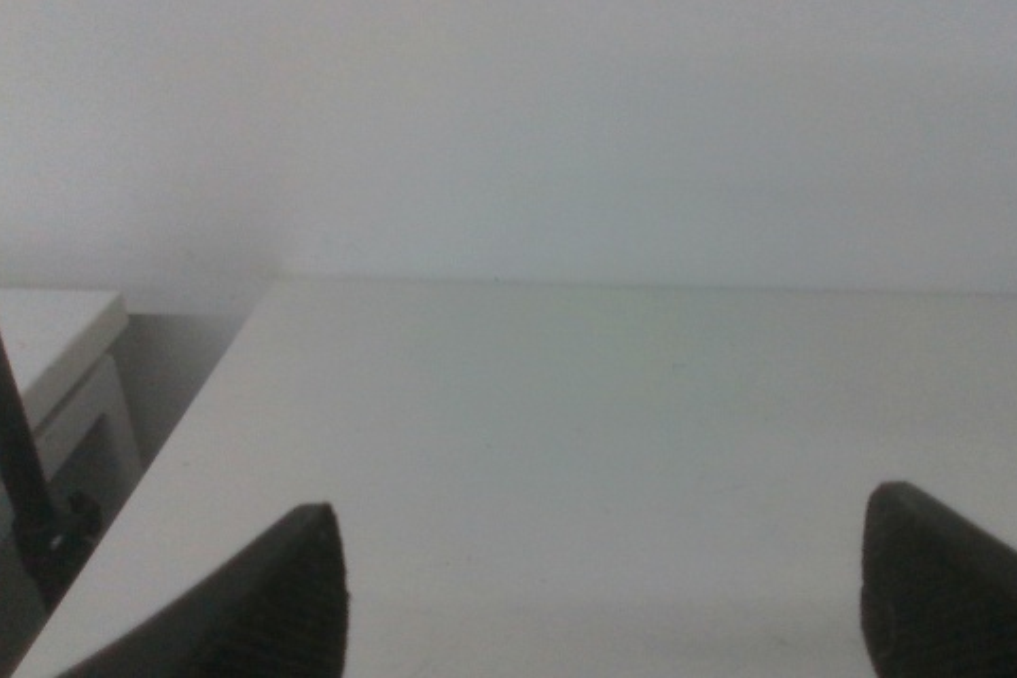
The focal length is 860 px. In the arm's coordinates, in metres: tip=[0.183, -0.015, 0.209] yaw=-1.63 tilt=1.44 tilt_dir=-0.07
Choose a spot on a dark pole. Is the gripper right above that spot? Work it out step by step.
Dark pole: at (16, 468)
Where the gripper would land: below the image
Offset right in the image ~ -0.264 m
Offset up in the image ~ 0.242 m
Image right, in the arm's axes = (cos(yaw), sin(yaw)) = (cos(-1.63), sin(-1.63)) = (-0.059, -0.998)
Image up, in the arm's axes = (-sin(yaw), cos(yaw)) = (0.998, -0.059)
Move = offset right * image right + offset up * image up = -0.264 * (-0.059, -0.998) + 0.242 * (0.998, -0.059) = (0.257, 0.249) m
New position = tip + move = (0.183, -0.015) + (0.257, 0.249) = (0.440, 0.234) m
Length of the move = sqrt(0.257**2 + 0.249**2) = 0.358 m
Lined up (within 0.02 m)? 0.358 >= 0.02, so no
